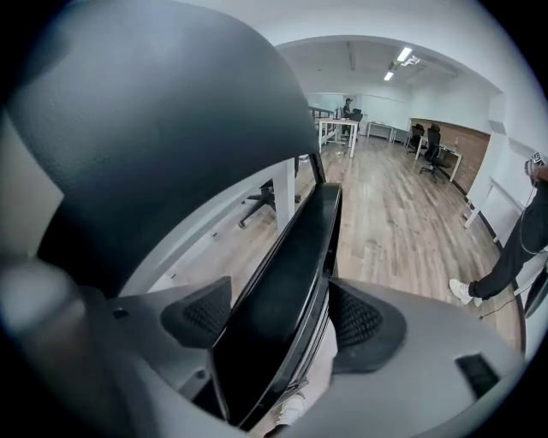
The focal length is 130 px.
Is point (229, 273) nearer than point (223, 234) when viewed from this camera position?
Yes

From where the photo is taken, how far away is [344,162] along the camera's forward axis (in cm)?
225.7

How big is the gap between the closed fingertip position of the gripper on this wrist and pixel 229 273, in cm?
88.9

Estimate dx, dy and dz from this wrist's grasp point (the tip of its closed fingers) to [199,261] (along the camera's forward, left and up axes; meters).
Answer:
(0.836, 0.617, -0.323)

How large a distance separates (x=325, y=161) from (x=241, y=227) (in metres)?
2.10

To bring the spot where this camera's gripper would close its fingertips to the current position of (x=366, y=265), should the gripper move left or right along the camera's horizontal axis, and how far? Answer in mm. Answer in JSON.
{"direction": "right", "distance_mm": 646}

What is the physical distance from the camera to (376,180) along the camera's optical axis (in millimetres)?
1658

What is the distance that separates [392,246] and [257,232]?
116.4 centimetres

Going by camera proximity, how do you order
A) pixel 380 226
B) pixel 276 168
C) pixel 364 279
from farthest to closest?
pixel 380 226, pixel 364 279, pixel 276 168

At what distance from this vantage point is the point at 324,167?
209.4 centimetres

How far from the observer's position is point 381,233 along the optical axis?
37.26 inches

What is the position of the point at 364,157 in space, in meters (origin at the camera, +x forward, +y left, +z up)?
(2.454, -2.018, 1.313)

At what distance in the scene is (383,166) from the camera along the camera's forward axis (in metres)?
2.07

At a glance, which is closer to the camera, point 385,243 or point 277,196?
point 277,196

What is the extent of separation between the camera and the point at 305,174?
1915 mm

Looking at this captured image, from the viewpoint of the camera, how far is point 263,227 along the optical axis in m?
1.18

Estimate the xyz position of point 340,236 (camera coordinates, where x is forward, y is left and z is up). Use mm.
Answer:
(995, -537, -172)

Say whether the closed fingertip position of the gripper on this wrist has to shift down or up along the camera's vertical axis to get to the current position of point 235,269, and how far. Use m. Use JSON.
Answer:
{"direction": "down", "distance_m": 0.334}

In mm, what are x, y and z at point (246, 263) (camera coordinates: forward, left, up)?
(909, 214, -356)

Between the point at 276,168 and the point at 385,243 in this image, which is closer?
the point at 276,168

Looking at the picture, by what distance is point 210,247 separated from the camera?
1044 mm

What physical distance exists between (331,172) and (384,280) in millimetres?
1692

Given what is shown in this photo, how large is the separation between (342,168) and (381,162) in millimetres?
1190

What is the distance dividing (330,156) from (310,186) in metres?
1.43

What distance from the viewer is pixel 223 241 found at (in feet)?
3.55

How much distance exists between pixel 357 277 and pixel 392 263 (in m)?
0.34

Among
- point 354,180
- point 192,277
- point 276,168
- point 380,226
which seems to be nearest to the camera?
point 276,168
